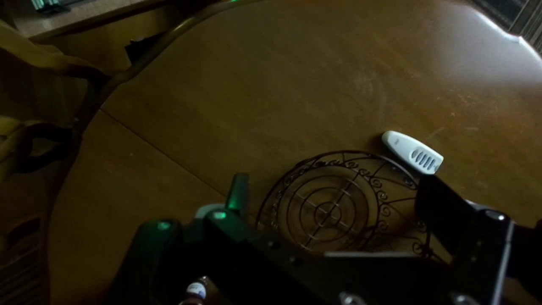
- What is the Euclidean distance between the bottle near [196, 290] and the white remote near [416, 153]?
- 47.9 centimetres
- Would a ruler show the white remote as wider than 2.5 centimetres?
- yes
